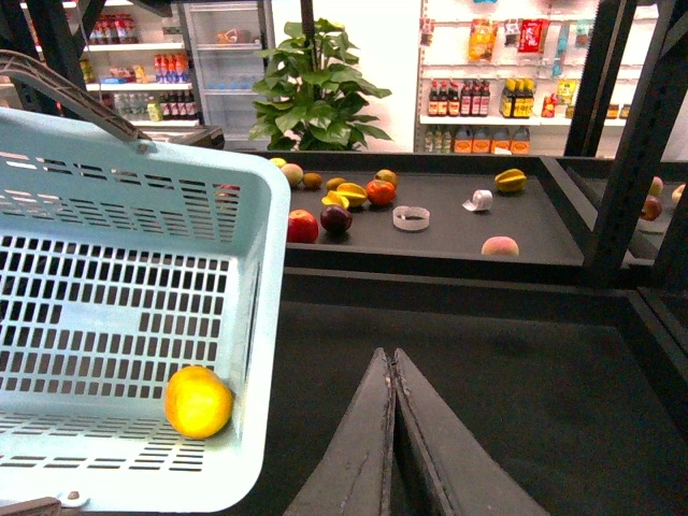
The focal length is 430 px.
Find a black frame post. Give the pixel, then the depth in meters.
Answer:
[628, 140], 0.645 meters

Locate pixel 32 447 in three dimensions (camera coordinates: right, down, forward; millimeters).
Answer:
(-263, 156, 357)

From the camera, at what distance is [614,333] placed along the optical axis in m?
0.752

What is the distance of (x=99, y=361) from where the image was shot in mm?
481

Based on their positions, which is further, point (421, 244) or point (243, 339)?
point (421, 244)

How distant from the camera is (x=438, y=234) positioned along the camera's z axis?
1.093 metres

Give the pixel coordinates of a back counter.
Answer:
(450, 215)

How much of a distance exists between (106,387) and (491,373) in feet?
1.791

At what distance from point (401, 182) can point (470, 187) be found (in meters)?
0.219

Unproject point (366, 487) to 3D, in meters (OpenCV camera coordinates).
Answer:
(0.003, 0.032, 0.060)

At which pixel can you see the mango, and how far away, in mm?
(198,402), 401 mm

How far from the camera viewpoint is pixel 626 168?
2.161 ft

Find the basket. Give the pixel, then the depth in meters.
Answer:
(139, 204), 0.430 meters

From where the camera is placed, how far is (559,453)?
1.868 feet

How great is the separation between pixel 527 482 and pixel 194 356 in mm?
441

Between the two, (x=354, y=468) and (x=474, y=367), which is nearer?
(x=354, y=468)

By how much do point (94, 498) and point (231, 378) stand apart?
0.664 ft

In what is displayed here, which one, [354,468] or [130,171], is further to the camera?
[130,171]

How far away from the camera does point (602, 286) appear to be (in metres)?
0.771

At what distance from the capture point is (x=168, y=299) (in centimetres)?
51.2

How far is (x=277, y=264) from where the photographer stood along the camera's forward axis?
35.0 cm
